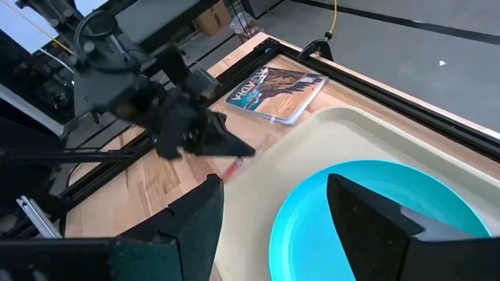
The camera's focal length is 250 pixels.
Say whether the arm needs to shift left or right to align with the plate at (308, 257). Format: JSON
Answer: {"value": "right"}
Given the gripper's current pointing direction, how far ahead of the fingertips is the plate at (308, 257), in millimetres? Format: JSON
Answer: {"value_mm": 177}
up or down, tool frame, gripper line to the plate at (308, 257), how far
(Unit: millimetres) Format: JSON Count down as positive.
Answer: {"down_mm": 221}
